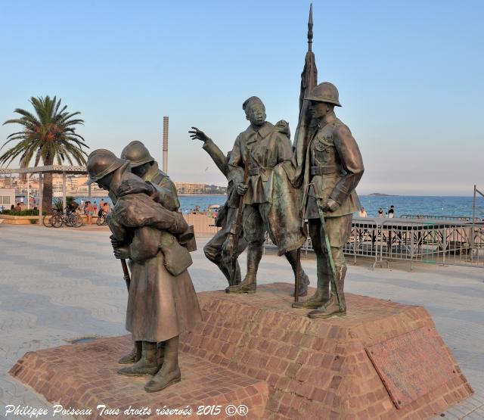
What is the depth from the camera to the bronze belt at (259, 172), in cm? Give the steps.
Edges: (247, 171), (271, 171)
Real size across the line of sight ≈ 25.6 cm
Size in the image = 271 - 247 = 24 px
Focal length ≈ 520 px
Distance from the camera = focal length × real size / size in the image = 520 × 25.6 / 24 = 554.7 cm
